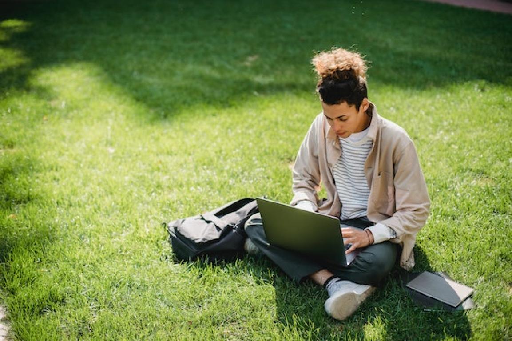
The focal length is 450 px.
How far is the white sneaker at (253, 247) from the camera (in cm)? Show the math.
Edges: (245, 239), (259, 254)
Physical size parallel to the image plane: about 13.7 cm
Apparent size = sqrt((259 - 245)^2 + (254 - 239)^2) = 21 px
Depth = focal length * physical size / apparent size = 450 * 13.7 / 21 = 293.6 cm
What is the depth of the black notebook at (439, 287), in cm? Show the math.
Edges: (414, 278), (466, 299)
Physical size parallel to the image plane: about 32.9 cm
Apparent size = sqrt((466 - 414)^2 + (299 - 278)^2) = 56 px
Depth = focal length * physical size / apparent size = 450 * 32.9 / 56 = 264.4 cm
